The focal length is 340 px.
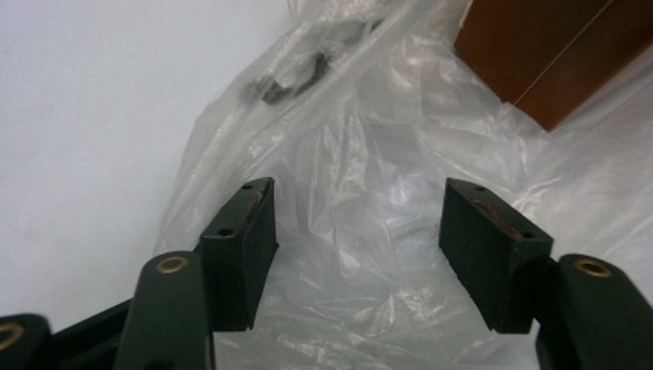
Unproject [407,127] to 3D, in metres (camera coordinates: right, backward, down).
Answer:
(0.026, -0.108, -0.019)

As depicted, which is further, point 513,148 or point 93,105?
point 93,105

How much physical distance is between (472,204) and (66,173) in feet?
0.435

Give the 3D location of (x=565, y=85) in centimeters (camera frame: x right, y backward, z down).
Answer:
(7.3, -10.1, -3.0)

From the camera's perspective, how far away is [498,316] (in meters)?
0.069

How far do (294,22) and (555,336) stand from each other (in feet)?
0.416

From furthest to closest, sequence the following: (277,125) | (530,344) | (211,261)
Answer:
(277,125), (530,344), (211,261)

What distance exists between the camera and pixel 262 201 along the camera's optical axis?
0.082 metres

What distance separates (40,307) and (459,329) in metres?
0.125

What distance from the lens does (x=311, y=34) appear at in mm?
125

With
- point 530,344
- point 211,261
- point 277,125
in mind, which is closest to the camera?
point 211,261

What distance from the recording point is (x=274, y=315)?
9.0 cm

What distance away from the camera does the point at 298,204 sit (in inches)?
3.95

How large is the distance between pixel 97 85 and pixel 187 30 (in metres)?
0.041

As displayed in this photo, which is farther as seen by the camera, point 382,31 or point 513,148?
point 382,31

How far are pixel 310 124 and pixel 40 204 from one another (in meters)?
0.097

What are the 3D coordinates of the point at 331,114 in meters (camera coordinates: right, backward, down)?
(0.002, -0.111, -0.023)

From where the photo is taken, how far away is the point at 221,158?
10.6cm

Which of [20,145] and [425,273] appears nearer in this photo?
[425,273]

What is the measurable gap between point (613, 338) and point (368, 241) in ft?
0.189

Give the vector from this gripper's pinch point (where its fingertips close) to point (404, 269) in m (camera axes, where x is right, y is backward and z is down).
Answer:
(0.012, 0.020, 0.016)

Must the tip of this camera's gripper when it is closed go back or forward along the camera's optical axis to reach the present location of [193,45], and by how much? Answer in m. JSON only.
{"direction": "forward", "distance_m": 0.021}

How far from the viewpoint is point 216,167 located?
0.343ft

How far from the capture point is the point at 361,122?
0.359 feet

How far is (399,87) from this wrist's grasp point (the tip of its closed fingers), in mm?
44

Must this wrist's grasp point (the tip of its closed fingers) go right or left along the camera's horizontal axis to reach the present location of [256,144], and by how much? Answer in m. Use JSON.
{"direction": "left", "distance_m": 0.032}

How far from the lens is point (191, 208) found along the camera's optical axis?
102 millimetres
